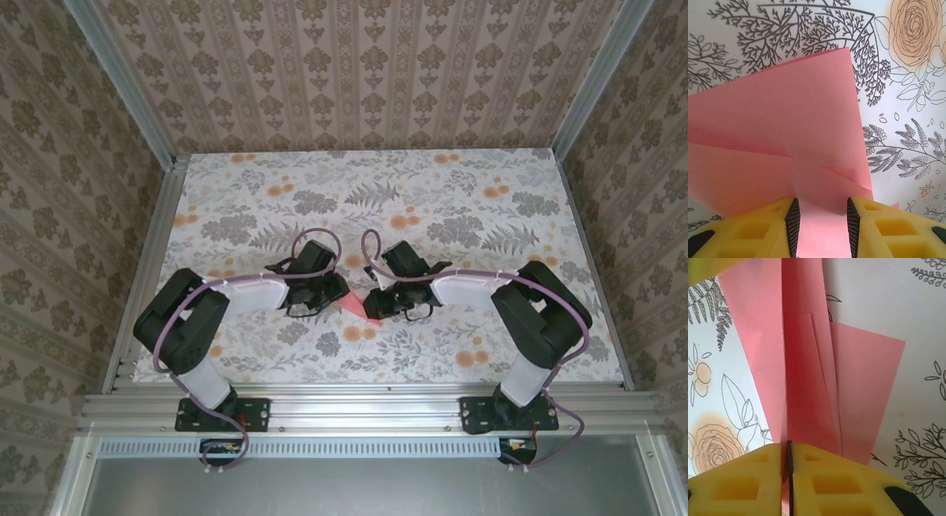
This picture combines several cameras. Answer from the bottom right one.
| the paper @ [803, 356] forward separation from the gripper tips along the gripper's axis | 2.3 cm |
